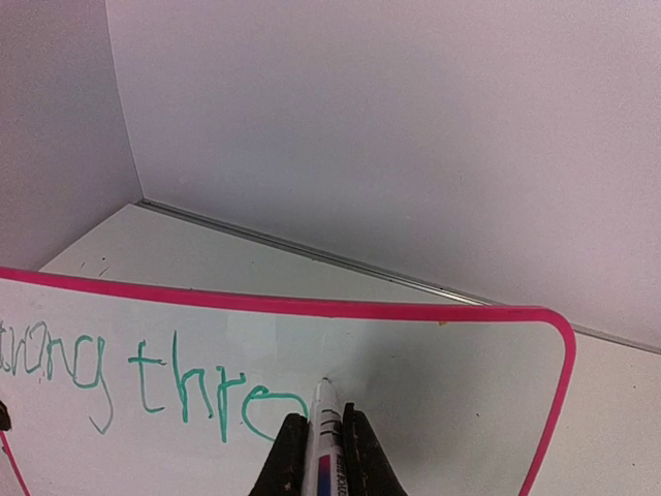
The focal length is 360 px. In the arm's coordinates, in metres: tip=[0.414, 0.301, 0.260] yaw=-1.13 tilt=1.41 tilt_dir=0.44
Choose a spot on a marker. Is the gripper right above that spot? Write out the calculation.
Marker: pixel (324, 477)
Spot straight below the gripper: (330, 427)
Offset right in the picture: about -0.002 m
Offset up in the picture: about -0.022 m
Picture right, in the arm's axes = (cos(yaw), sin(yaw)) = (cos(-1.13), sin(-1.13)) = (0.427, -0.904)
Picture up, in the arm's axes = (-sin(yaw), cos(yaw)) = (0.904, 0.427)
Move = offset right * picture right + offset up * picture up = -0.002 * (0.427, -0.904) + (-0.022) * (0.904, 0.427) = (-0.021, -0.008) m
New position = tip + move = (0.414, 0.301) + (-0.021, -0.008) = (0.393, 0.293) m
Distance to move = sqrt((-0.021)^2 + (-0.008)^2) = 0.022 m
Lined up (within 0.02 m)? 0.022 >= 0.02, so no
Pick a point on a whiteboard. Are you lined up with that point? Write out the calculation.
Whiteboard: pixel (230, 362)
Spot straight below the gripper: (330, 427)
Offset right in the picture: about -0.040 m
Offset up in the picture: about 0.039 m
Picture right, in the arm's axes = (cos(yaw), sin(yaw)) = (cos(-1.13), sin(-1.13)) = (0.427, -0.904)
Picture up, in the arm's axes = (-sin(yaw), cos(yaw)) = (0.904, 0.427)
Move = offset right * picture right + offset up * picture up = -0.040 * (0.427, -0.904) + 0.039 * (0.904, 0.427) = (0.018, 0.053) m
New position = tip + move = (0.414, 0.301) + (0.018, 0.053) = (0.432, 0.354) m
Distance to move = sqrt(0.018^2 + 0.053^2) = 0.056 m
Lined up (within 0.02 m)? 0.056 >= 0.02, so no
